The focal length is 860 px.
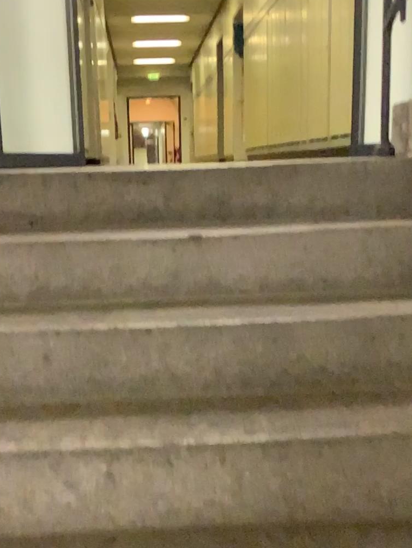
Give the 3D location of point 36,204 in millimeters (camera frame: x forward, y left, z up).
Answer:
(2200, 431, 176)

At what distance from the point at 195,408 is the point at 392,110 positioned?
117 cm

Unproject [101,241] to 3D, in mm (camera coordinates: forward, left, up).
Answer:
(2032, 245, 76)

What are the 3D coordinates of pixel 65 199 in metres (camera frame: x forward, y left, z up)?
(2.20, 0.36, 0.19)

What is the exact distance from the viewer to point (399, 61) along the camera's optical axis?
2410 millimetres

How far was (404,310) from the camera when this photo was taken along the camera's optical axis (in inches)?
71.2

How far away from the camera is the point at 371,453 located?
1538 millimetres

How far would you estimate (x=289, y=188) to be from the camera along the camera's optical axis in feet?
7.36

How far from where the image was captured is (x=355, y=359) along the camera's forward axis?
183cm

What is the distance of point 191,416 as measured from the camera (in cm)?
161

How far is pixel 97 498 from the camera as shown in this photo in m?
1.49

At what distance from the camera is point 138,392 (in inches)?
70.6

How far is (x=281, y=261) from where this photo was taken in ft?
6.65
